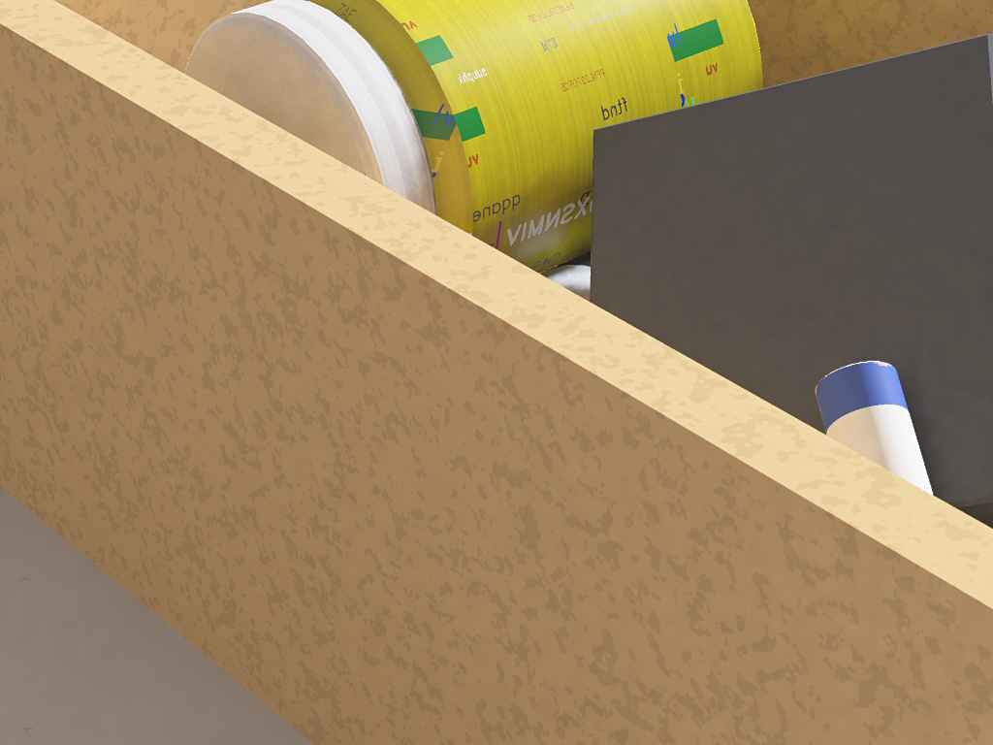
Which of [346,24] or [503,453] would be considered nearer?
[503,453]

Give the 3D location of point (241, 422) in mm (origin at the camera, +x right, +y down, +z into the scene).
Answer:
(-47, 9, 428)

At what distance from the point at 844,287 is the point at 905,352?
1.9 cm

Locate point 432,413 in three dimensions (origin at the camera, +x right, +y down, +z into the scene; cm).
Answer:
(-1.1, 0.7, 37.9)

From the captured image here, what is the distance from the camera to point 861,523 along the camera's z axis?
1.025ft

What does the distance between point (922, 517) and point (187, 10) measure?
10.79 inches

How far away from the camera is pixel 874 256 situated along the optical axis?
16.40 inches

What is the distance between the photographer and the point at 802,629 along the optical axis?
0.327m

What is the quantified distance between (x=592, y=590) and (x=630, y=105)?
0.138 metres

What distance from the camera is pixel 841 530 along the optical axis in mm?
314

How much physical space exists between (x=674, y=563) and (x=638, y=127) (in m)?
0.133

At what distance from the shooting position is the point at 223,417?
0.433m

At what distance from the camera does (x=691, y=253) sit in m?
0.435

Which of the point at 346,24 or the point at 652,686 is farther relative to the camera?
the point at 346,24

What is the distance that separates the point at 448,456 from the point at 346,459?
1.21 inches

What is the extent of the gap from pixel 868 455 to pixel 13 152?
0.601 ft

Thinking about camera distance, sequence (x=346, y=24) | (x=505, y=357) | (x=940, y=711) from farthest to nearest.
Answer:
(x=346, y=24) > (x=505, y=357) > (x=940, y=711)

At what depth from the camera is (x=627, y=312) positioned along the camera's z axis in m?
0.436

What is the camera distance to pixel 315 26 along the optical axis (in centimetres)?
44.3

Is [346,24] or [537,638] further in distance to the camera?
[346,24]

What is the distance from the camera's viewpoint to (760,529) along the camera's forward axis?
1.071ft

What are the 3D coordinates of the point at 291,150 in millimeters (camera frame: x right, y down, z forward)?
(-35, -38, 402)

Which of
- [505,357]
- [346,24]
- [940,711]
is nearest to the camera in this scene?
[940,711]
